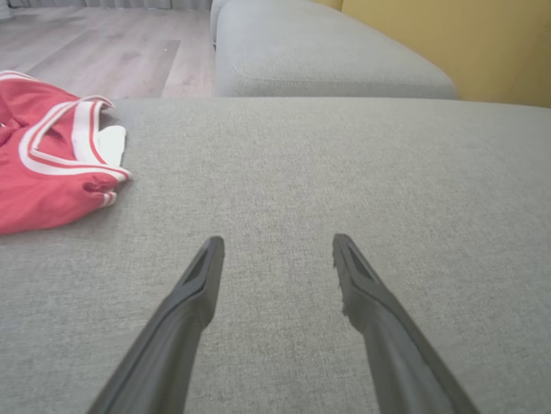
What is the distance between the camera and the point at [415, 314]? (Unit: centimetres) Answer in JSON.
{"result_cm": 15.9}

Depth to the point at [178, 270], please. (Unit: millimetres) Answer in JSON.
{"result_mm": 167}

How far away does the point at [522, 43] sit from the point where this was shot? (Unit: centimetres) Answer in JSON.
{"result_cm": 57.0}

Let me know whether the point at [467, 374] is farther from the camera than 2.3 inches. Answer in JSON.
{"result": true}

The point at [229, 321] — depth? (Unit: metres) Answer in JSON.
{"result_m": 0.149}

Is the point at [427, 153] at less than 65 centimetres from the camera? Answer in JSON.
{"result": true}

